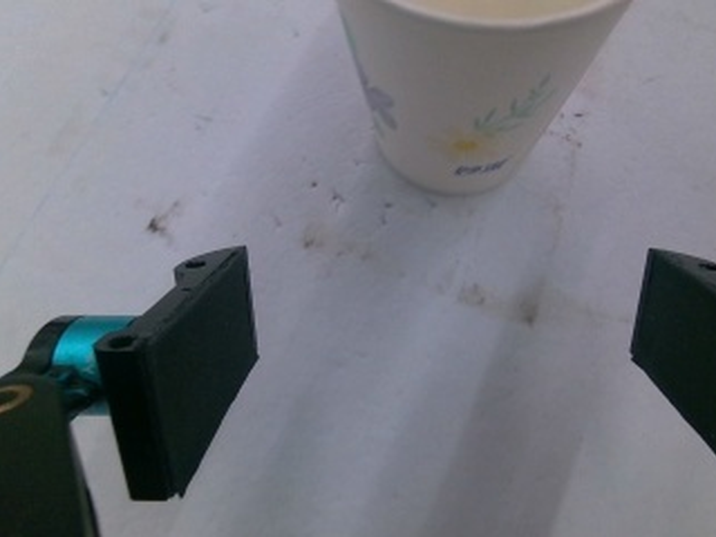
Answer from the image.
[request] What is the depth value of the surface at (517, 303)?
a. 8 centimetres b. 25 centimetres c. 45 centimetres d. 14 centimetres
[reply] d. 14 centimetres
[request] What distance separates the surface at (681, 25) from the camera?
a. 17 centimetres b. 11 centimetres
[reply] a. 17 centimetres
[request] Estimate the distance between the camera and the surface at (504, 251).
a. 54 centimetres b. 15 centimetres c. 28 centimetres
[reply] b. 15 centimetres
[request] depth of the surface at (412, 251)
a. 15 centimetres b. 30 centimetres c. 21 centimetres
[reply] a. 15 centimetres
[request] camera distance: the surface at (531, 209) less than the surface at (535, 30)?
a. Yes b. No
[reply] b. No
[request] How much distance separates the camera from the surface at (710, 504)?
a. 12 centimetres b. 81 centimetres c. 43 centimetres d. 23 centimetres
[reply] a. 12 centimetres
